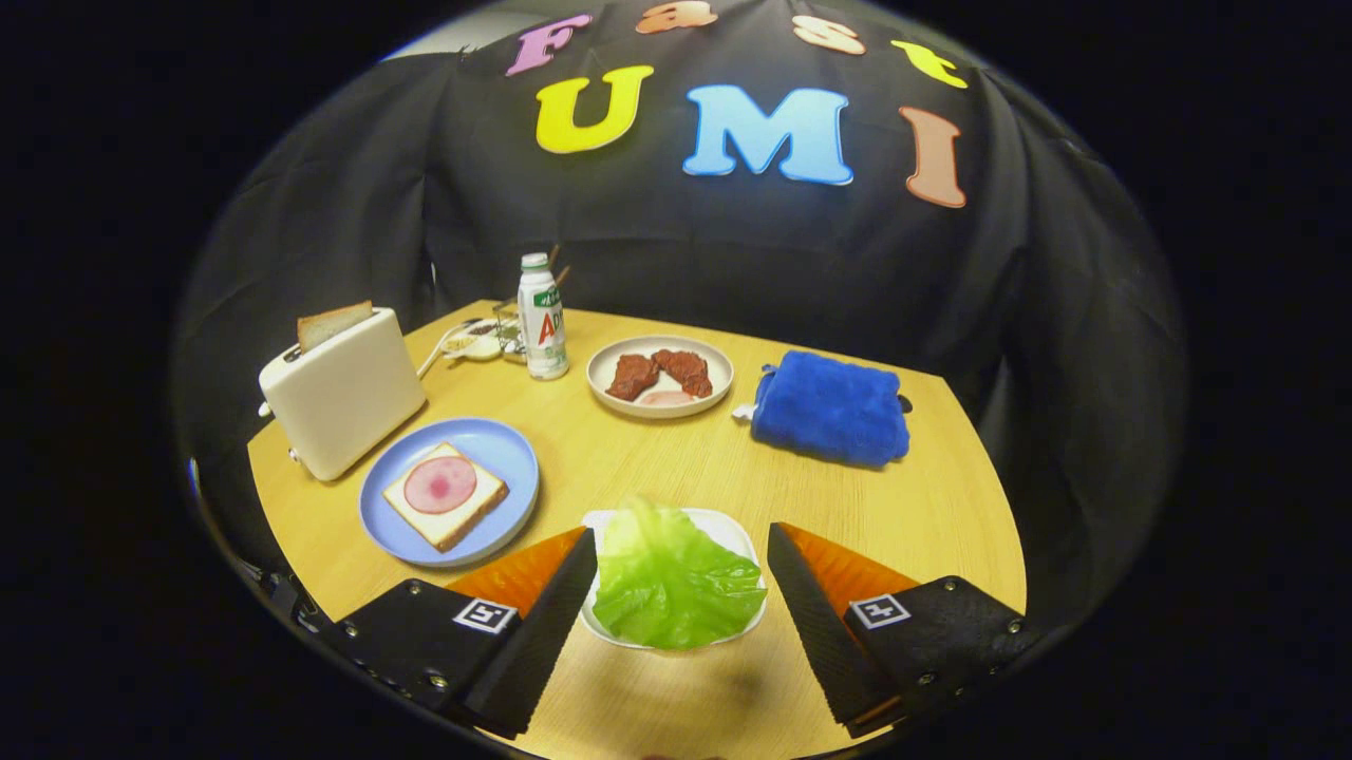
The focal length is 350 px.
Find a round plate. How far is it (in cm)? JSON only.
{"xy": [650, 344], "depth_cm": 58.6}
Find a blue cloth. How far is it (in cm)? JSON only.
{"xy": [828, 404], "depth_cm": 37.6}
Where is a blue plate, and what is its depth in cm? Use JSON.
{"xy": [486, 439], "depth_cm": 34.8}
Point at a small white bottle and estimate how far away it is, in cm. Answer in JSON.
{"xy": [537, 293], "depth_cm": 42.3}
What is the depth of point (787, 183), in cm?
57.0
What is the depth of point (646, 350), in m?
0.58
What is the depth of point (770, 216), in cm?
62.6
